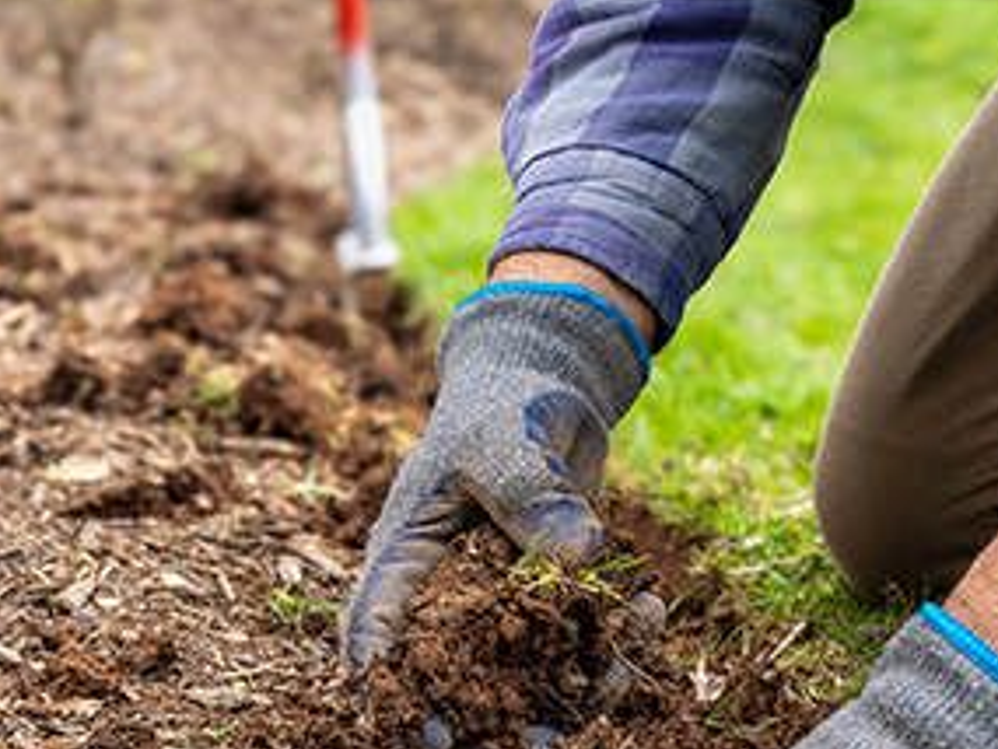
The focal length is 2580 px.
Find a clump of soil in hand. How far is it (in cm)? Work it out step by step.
Location: (509, 656)
Endpoints: (372, 712), (656, 603)
Size in pixels = √((656 - 372)² + (712 - 603)²) = 304 px
Real size ≈ 9.8 cm
Depth = focal length × real size / size in pixels = 2580 × 9.8 / 304 = 83.2 cm
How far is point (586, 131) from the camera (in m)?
0.954
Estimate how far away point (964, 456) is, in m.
1.026
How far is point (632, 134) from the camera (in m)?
0.951
